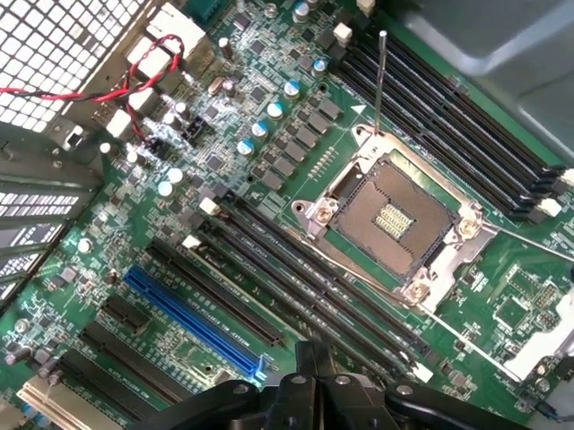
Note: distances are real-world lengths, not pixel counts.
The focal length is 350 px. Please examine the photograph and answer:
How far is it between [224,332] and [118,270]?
7.2 centimetres

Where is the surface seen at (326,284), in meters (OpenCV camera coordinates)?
(0.023, 0.038, 0.208)

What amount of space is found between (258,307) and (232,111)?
115 millimetres

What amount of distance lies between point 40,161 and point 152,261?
7.6cm

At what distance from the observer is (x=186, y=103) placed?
20.2cm

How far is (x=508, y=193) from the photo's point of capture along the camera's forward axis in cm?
20.5

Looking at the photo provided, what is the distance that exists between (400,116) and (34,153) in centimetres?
19.0

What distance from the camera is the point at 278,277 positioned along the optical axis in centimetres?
20.2

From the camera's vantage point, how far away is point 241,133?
0.204m

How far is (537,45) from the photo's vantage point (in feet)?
0.526

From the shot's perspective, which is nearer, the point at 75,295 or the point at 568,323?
the point at 568,323

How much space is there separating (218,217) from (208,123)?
0.179ft

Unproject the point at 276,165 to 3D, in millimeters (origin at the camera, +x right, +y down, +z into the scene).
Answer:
(-5, -30, 199)

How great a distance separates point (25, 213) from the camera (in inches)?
6.17

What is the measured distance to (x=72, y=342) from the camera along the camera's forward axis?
205 millimetres

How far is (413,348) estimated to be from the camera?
0.677ft

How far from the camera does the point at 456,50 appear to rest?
199mm

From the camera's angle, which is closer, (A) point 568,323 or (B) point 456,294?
(A) point 568,323

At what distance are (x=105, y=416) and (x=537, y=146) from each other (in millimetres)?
301

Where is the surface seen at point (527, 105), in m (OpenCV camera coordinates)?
(0.135, -0.064, 0.195)

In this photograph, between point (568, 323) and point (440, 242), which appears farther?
point (440, 242)
